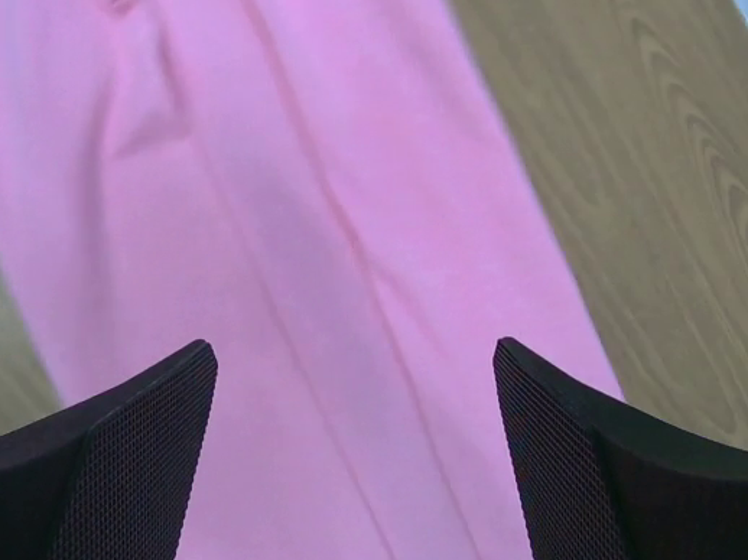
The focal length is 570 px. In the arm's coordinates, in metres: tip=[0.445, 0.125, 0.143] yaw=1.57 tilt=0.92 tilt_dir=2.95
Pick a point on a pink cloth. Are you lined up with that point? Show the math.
Pink cloth: at (227, 136)
Where the gripper would land if it went straight down: (299, 326)
Gap right in the picture ≈ -0.033 m
Gap up in the picture ≈ 0.089 m
Picture right, in the arm's axes = (cos(yaw), sin(yaw)) = (cos(1.57), sin(1.57)) = (0.001, 1.000)
Picture up, in the arm's axes = (-sin(yaw), cos(yaw)) = (-1.000, 0.001)
Move = gap right · picture right + gap up · picture up = -0.033 · (0.001, 1.000) + 0.089 · (-1.000, 0.001) = (-0.089, -0.033) m
Target = tip + move = (0.445, 0.125) + (-0.089, -0.033) = (0.356, 0.092) m
Length of the move = √((-0.089)² + (-0.033)²) = 0.095 m
Lined up (within 0.02 m)? 0.095 ≥ 0.02, so no
